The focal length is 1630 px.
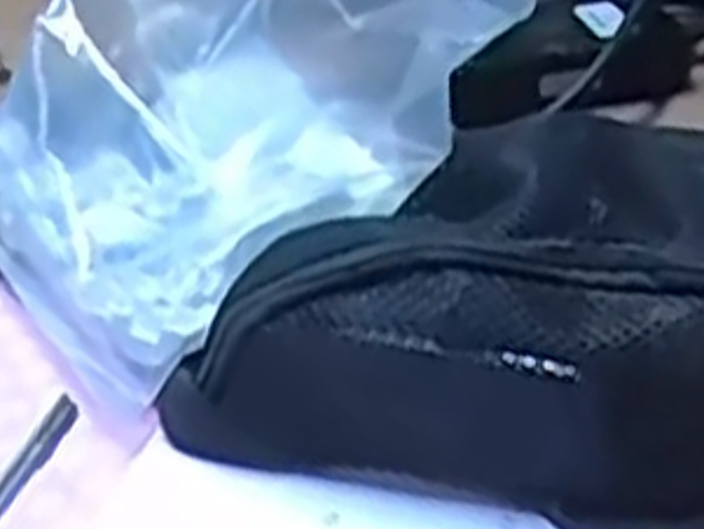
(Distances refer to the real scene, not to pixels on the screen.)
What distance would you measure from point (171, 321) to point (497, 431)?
0.441 ft

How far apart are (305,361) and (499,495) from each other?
0.077 metres

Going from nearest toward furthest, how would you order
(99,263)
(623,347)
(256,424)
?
(623,347)
(256,424)
(99,263)

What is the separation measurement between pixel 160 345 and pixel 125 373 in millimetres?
16

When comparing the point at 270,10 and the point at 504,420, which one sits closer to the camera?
the point at 504,420

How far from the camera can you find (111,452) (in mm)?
566

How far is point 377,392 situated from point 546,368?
0.189ft

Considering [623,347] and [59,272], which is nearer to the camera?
[623,347]

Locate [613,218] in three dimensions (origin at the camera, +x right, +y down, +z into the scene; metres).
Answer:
(0.092, -0.016, 0.570)

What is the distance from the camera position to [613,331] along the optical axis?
0.495 metres

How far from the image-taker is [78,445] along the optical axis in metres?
0.570

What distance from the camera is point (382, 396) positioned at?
20.71 inches

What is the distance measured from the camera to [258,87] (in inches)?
28.06

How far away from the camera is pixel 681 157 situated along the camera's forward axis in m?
0.577

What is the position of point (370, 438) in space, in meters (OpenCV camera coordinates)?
(0.006, 0.057, 0.536)

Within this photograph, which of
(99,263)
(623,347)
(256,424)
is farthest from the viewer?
(99,263)

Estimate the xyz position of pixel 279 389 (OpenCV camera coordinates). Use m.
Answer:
(-0.024, 0.041, 0.538)

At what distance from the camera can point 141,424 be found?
56.8cm

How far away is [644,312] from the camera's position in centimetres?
49.5

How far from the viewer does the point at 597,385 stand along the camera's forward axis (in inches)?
19.62

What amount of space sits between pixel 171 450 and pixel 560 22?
1.175 ft

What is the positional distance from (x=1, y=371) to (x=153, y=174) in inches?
4.94
